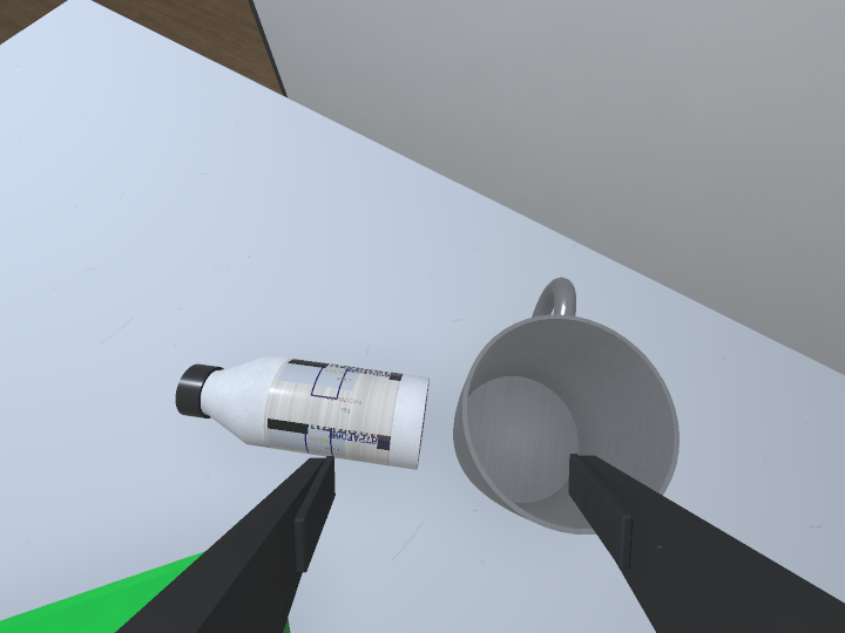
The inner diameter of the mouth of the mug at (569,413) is 8.0 cm.
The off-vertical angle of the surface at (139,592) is 90°.
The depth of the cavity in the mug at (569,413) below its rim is 9.4 cm.
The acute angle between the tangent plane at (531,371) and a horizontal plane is 87°.
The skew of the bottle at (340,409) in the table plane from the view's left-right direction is 8°.
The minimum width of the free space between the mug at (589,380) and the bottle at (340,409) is 1.6 cm.
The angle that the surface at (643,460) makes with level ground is 89°.
